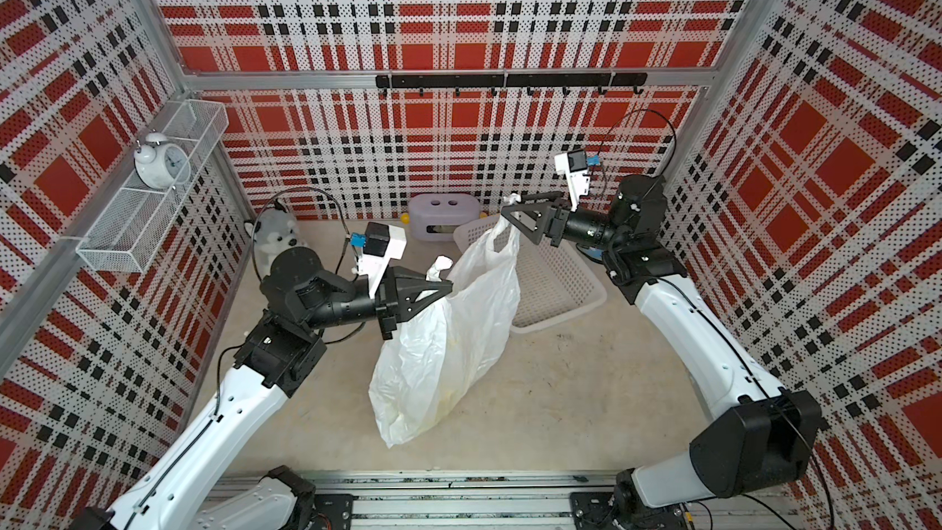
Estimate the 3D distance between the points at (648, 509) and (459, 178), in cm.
87.2
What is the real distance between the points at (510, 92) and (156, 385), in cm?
100.5
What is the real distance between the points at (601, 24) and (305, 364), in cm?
86.9
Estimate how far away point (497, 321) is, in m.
0.743
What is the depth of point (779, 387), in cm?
43.6
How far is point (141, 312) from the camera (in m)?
0.799
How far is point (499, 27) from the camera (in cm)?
84.6
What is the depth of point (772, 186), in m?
0.795
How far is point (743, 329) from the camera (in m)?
0.876
